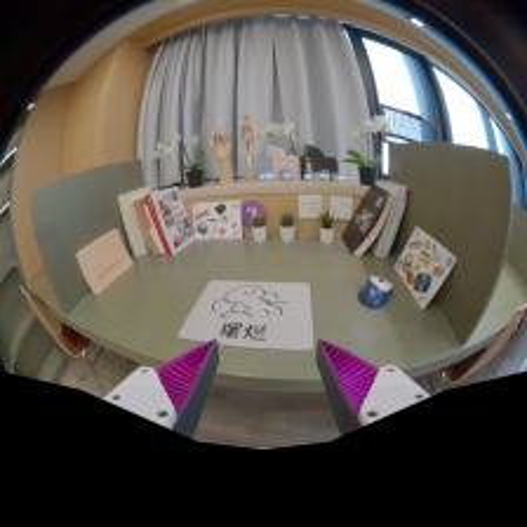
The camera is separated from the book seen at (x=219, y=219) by 80.1 cm.
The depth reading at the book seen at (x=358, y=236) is 62.2 cm.
